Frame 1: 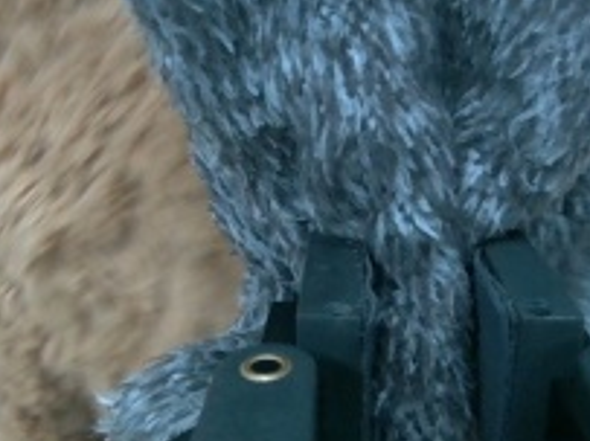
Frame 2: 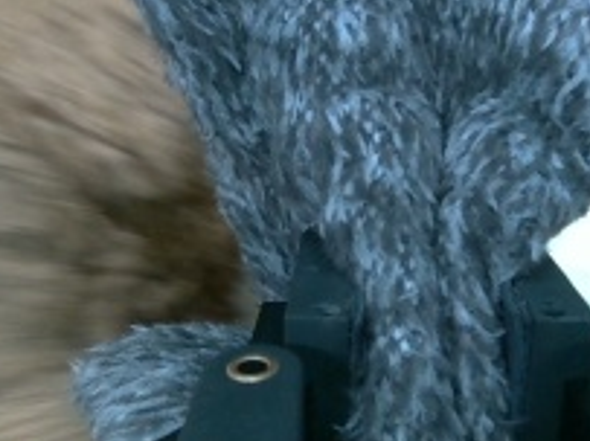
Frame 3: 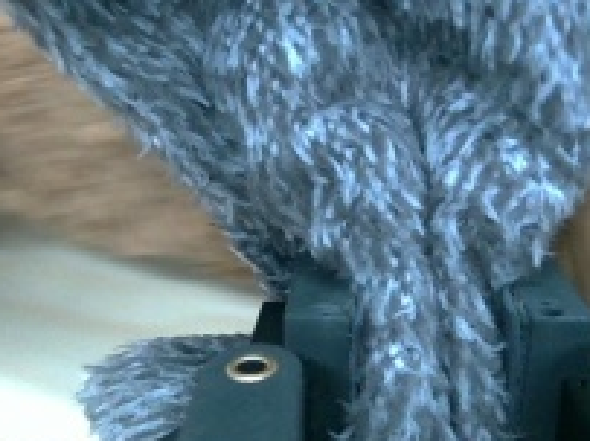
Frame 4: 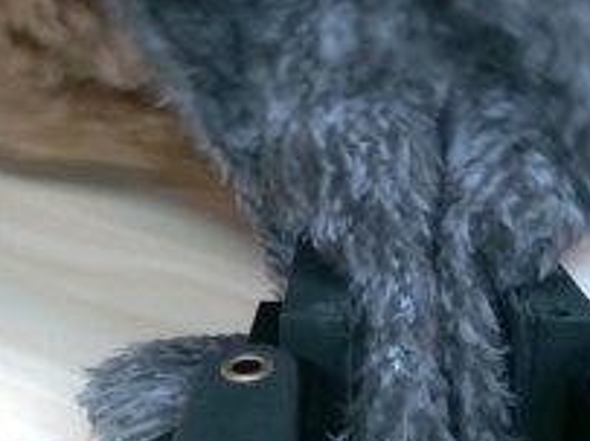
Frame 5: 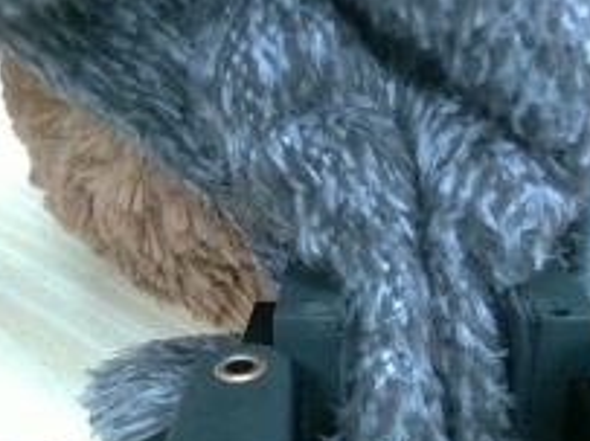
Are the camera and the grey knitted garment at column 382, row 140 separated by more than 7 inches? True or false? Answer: False
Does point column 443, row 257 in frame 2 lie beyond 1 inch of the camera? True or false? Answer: True
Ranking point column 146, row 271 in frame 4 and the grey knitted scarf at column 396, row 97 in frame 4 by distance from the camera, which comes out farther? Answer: Point column 146, row 271 in frame 4
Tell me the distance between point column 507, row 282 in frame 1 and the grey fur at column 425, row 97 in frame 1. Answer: Approximately 1.1 inches
